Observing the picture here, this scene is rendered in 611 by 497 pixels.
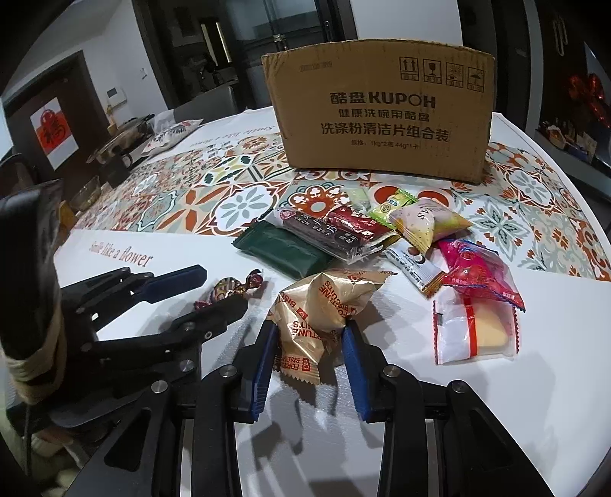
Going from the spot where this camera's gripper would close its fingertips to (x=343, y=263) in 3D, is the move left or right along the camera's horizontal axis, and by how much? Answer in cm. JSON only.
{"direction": "right", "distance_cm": 2.5}

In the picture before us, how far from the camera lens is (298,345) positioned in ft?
0.330

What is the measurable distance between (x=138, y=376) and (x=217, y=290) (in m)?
0.095

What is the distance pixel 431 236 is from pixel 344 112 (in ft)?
0.489

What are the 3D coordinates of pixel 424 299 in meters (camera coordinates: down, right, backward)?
(0.024, 0.078, -0.144)

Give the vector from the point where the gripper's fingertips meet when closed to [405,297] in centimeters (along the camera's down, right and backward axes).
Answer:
(-1.3, 6.4, -1.9)

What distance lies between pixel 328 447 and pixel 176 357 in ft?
0.305

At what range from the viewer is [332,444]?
100mm

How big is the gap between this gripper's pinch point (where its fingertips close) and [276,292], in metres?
0.051

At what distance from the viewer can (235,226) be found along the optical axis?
0.233m

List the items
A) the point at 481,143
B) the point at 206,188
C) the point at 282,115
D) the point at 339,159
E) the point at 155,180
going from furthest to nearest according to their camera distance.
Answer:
the point at 155,180
the point at 206,188
the point at 339,159
the point at 282,115
the point at 481,143

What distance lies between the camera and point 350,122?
206 millimetres

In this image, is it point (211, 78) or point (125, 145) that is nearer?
point (125, 145)

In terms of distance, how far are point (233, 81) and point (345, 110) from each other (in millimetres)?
2885

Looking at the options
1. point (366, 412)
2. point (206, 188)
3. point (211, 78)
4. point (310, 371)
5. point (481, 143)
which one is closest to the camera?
point (366, 412)

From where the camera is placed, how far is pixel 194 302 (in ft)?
0.595

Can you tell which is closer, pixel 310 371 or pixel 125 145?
pixel 310 371

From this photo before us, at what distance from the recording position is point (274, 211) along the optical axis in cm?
19.0

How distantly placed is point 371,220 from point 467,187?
140 millimetres

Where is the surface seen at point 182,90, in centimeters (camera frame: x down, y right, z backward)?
(-148.9, -108.9, -140.0)

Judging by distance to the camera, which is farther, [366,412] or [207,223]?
[207,223]

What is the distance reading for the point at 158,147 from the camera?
1.910 feet

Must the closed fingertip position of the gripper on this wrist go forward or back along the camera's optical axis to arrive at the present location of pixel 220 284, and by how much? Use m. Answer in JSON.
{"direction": "forward", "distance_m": 0.036}

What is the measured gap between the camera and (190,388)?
68 mm

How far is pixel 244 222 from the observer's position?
23.5 cm

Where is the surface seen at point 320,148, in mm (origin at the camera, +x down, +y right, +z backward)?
(-128, 13, -243)

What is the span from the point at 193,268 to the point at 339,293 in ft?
0.380
